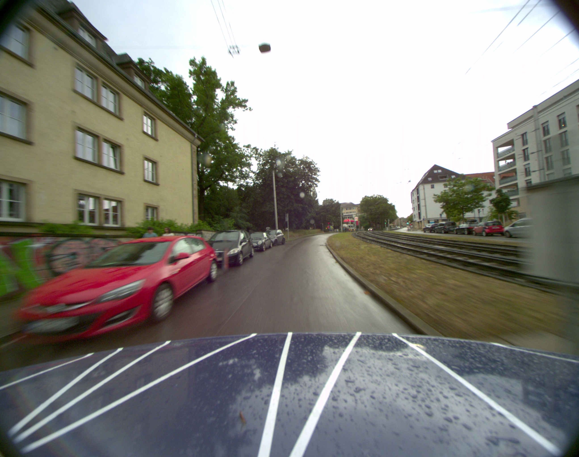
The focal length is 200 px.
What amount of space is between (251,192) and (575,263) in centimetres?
3814

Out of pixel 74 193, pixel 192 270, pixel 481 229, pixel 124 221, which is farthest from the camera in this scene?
pixel 481 229

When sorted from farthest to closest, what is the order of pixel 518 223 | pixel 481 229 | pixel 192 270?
pixel 481 229
pixel 192 270
pixel 518 223

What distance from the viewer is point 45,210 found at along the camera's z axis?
32.9ft

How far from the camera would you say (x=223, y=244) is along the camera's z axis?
29.0 feet

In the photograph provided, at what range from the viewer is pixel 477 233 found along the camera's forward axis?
22.6m

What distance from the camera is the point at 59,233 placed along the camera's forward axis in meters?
8.89

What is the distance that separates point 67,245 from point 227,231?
1766cm

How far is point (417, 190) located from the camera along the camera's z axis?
78.6 m

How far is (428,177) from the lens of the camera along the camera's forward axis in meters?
73.0

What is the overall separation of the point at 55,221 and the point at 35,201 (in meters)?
1.16

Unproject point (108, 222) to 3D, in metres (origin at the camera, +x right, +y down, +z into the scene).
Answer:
(-13.33, -0.58, 14.91)

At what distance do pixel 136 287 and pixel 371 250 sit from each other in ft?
36.1

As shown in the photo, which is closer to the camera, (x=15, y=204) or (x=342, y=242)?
(x=15, y=204)

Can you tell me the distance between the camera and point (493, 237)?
20.8 meters

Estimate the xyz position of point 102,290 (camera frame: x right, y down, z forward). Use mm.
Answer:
(-2843, 903, 3078)

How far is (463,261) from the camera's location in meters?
8.42

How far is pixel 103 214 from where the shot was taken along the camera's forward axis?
12.7 metres

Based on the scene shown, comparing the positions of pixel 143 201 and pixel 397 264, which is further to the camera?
pixel 143 201

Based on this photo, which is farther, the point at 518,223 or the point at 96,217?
the point at 96,217

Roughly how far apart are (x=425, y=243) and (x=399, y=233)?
61.1ft

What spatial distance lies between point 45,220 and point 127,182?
5.27m

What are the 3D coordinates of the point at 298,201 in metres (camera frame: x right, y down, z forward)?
(1.70, -5.86, 41.09)
